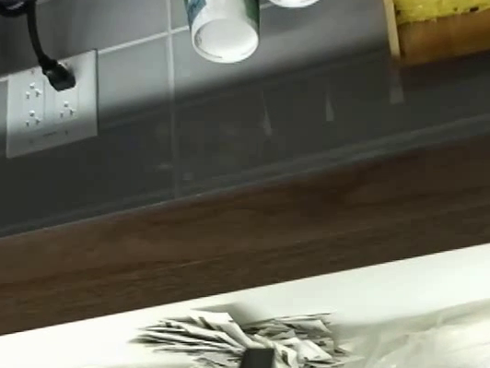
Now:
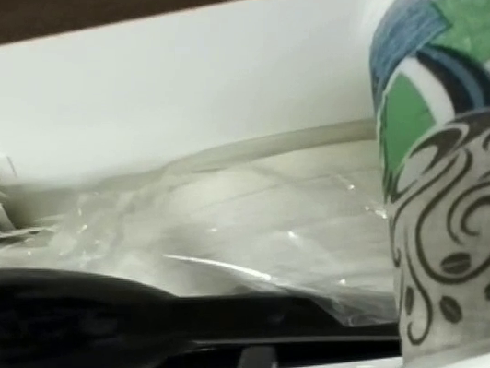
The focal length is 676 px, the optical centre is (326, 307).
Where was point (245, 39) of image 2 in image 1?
out of view
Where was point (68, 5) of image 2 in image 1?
[411, 240]
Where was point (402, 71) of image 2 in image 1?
out of view
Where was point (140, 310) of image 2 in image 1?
out of view
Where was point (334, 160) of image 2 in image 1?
out of view
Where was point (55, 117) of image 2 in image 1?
[382, 293]
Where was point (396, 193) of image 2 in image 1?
out of view
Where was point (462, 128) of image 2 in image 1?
out of view
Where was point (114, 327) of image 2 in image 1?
out of view
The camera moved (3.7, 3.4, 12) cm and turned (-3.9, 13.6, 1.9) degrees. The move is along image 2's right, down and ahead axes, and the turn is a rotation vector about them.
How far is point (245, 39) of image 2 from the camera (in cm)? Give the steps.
In image 1: out of view, so can't triangulate
Depth ≈ 21.1 cm
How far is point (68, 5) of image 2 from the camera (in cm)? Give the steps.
In image 1: (411, 240)
Lens distortion: small
Without the rotation = (411, 240) rotated by (3.9, -13.6, -1.9) degrees = (247, 193)
Parallax in y = 193 - 5 = 188 px
Pixels from centre = 193 - 307 = -114 px
Depth = (focal length * move down - pixels from centre * move ahead) / parallax = (676 * 3.4 - (-114) * 12) / 188 = (2298.4 - (-1368)) / 188 = 3666.4 / 188 = 19.5 cm
